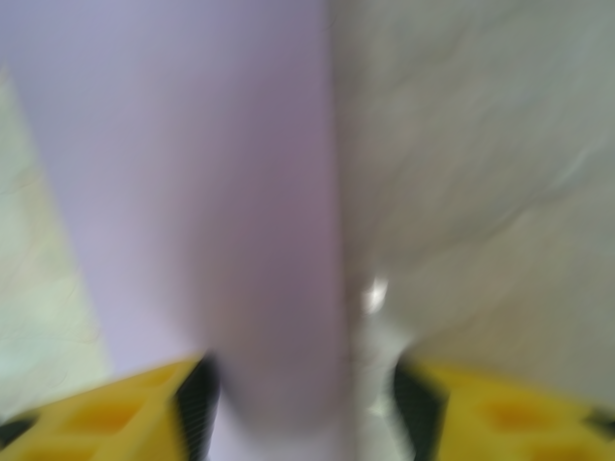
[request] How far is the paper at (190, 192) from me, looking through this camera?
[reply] 0.088 metres
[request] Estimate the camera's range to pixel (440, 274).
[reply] 0.076 metres
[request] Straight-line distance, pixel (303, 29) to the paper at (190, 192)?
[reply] 0.043 metres
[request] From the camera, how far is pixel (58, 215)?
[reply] 0.109 metres
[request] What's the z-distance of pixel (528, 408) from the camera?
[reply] 0.067 metres
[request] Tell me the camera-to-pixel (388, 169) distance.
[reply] 0.072 metres
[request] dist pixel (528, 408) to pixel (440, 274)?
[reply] 0.028 metres
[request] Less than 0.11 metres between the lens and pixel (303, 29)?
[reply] Yes
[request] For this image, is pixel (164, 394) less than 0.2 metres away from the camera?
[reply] Yes
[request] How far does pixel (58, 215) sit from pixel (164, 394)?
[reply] 0.070 metres
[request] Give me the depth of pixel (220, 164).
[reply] 0.083 metres
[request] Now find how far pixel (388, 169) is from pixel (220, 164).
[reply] 0.036 metres
